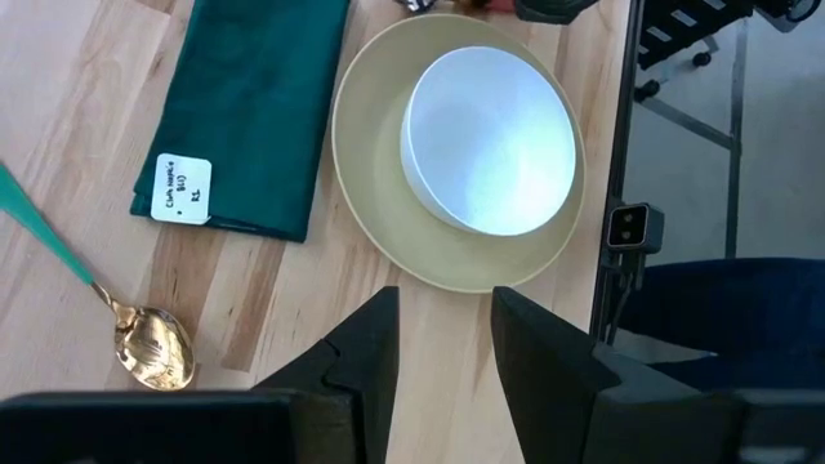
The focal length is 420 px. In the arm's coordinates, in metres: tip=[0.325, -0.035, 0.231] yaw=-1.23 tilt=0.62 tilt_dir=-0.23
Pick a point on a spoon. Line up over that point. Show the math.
Spoon: at (152, 347)
Spot straight below the gripper: (318, 306)
Offset right in the picture ≈ -0.112 m
Offset up in the picture ≈ -0.028 m
Picture right, in the arm's axes = (cos(yaw), sin(yaw)) = (cos(-1.23), sin(-1.23)) = (0.334, -0.942)
Picture up, in the arm's axes = (-sin(yaw), cos(yaw)) = (0.942, 0.334)
Move = offset right × picture right + offset up × picture up = -0.112 × (0.334, -0.942) + (-0.028) × (0.942, 0.334) = (-0.064, 0.096) m
Goal = tip + move = (0.325, -0.035) + (-0.064, 0.096) = (0.261, 0.061) m
Length of the move = √((-0.064)² + 0.096²) = 0.115 m
Lined up before the move (within 0.02 m)? 0.115 ≥ 0.02, so no
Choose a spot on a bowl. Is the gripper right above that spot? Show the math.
Bowl: at (490, 143)
Spot straight below the gripper: (318, 306)
Offset right in the picture ≈ 0.156 m
Offset up in the picture ≈ 0.155 m
Picture right, in the arm's axes = (cos(yaw), sin(yaw)) = (cos(-1.23), sin(-1.23)) = (0.334, -0.942)
Picture up, in the arm's axes = (-sin(yaw), cos(yaw)) = (0.942, 0.334)
Move = offset right × picture right + offset up × picture up = 0.156 × (0.334, -0.942) + 0.155 × (0.942, 0.334) = (0.198, -0.095) m
Goal = tip + move = (0.325, -0.035) + (0.198, -0.095) = (0.523, -0.130) m
Length of the move = √(0.198² + (-0.095)²) = 0.220 m
Lined up (within 0.02 m)? 0.220 ≥ 0.02, so no
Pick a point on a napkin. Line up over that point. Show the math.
Napkin: at (252, 108)
Spot straight below the gripper: (318, 306)
Offset right in the picture ≈ -0.060 m
Offset up in the picture ≈ 0.154 m
Picture right, in the arm's axes = (cos(yaw), sin(yaw)) = (cos(-1.23), sin(-1.23)) = (0.334, -0.942)
Picture up, in the arm's axes = (-sin(yaw), cos(yaw)) = (0.942, 0.334)
Move = offset right × picture right + offset up × picture up = -0.060 × (0.334, -0.942) + 0.154 × (0.942, 0.334) = (0.125, 0.108) m
Goal = tip + move = (0.325, -0.035) + (0.125, 0.108) = (0.450, 0.073) m
Length of the move = √(0.125² + 0.108²) = 0.165 m
Lined up before the move (within 0.02 m)? 0.165 ≥ 0.02, so no
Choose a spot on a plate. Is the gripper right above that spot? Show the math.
Plate: at (388, 219)
Spot straight below the gripper: (318, 306)
Offset right in the picture ≈ 0.054 m
Offset up in the picture ≈ 0.072 m
Picture right, in the arm's axes = (cos(yaw), sin(yaw)) = (cos(-1.23), sin(-1.23)) = (0.334, -0.942)
Picture up, in the arm's axes = (-sin(yaw), cos(yaw)) = (0.942, 0.334)
Move = offset right × picture right + offset up × picture up = 0.054 × (0.334, -0.942) + 0.072 × (0.942, 0.334) = (0.086, -0.027) m
Goal = tip + move = (0.325, -0.035) + (0.086, -0.027) = (0.411, -0.062) m
Length of the move = √(0.086² + (-0.027)²) = 0.090 m
Lined up (within 0.02 m)? 0.090 ≥ 0.02, so no
